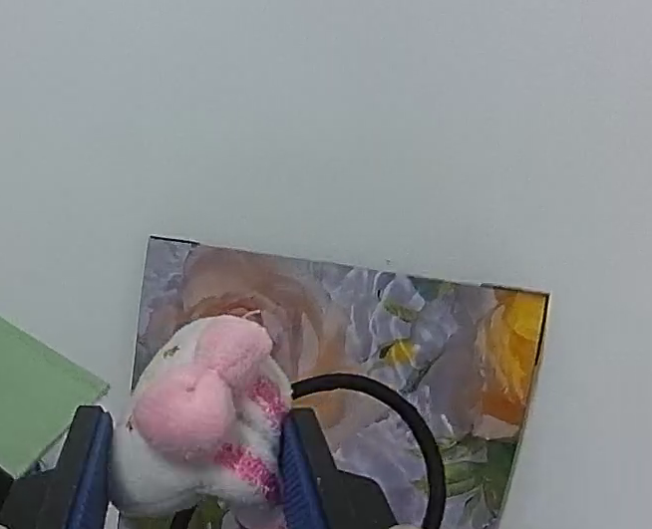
[request] Has the surface at (92, 193) got more than 30 cm of space between it and the camera?
[a] Yes [b] No
[reply] a
[request] Guess how far the surface at (10, 105) is from the lens.
[a] 10.8 cm [b] 23.2 cm [c] 49.7 cm [d] 106.6 cm
[reply] c
[request] Which of these is closer to the viewer: the surface at (102, 453) or the surface at (527, 89)?
[a] the surface at (102, 453) [b] the surface at (527, 89)
[reply] a
[request] Determine whether the surface at (73, 505) is located at a distance greater than 4.6 cm from the camera.
[a] No [b] Yes
[reply] b
